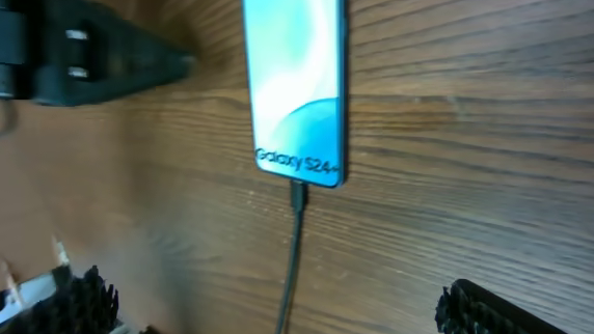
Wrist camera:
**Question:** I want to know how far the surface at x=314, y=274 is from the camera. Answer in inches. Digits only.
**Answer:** 10.2

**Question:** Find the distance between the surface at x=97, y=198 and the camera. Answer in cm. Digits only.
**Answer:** 52.6

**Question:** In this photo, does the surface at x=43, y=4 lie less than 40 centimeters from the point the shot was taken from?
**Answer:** yes

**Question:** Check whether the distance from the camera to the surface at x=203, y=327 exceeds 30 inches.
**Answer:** no

